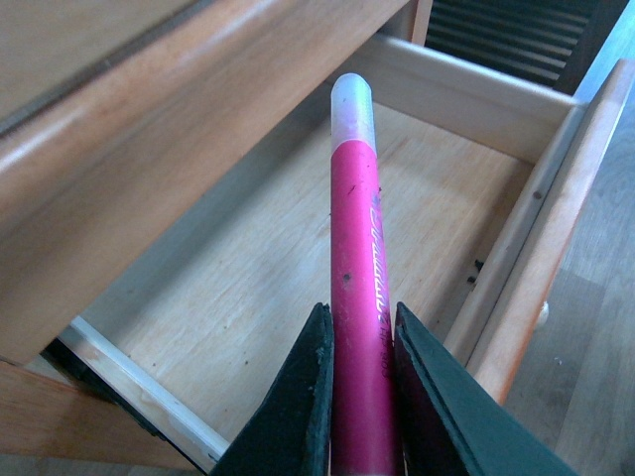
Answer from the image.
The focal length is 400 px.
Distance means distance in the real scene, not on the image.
- Could you work out the distance between the point at (x=548, y=216) and the point at (x=215, y=320)? Roughly is fine.
- ~234mm
- Estimate how far from the lens the point at (x=556, y=265) is. Roughly is fine.
- ~197mm
- How far is the point at (x=484, y=127) from me, looking through this camera? Roughly is fine.
- ~373mm
- From the point at (x=14, y=214), how far is the point at (x=484, y=127)? Roughly is fine.
- ~370mm
